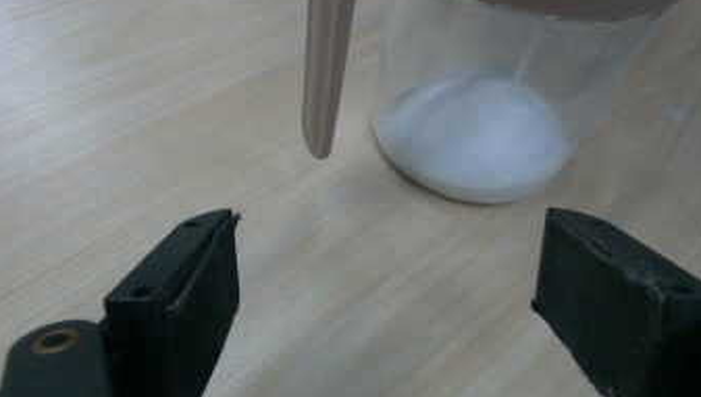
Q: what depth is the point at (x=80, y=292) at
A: 0.137 meters
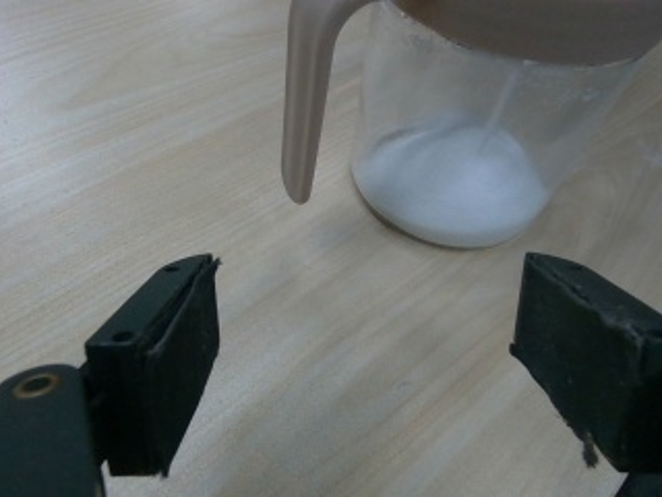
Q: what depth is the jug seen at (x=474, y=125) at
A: 0.125 meters
